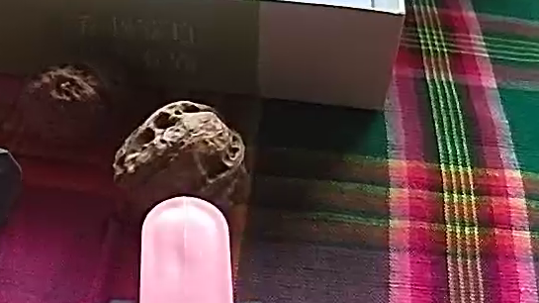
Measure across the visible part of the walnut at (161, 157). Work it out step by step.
Physical span: about 3.0 cm
Edge pixels: (115, 160), (244, 152)
Apparent span = sqrt((244 - 115)^2 + (160 - 152)^2) = 129 px
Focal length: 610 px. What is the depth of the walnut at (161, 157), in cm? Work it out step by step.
Depth = focal length * physical span / apparent span = 610 * 3.0 / 129 = 14.2 cm
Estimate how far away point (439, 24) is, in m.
0.196
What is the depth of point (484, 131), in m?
0.163
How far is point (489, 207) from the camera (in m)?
0.146
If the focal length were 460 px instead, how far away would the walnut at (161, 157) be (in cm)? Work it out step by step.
Depth = focal length * physical span / apparent span = 460 * 3.0 / 129 = 10.7 cm
